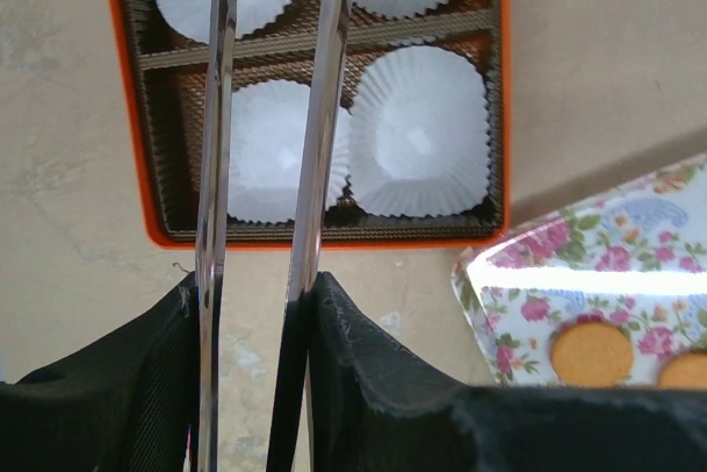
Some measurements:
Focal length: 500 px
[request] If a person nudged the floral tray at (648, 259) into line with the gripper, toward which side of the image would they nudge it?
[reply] Left.
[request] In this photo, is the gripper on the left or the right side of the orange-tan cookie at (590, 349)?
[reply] Left.
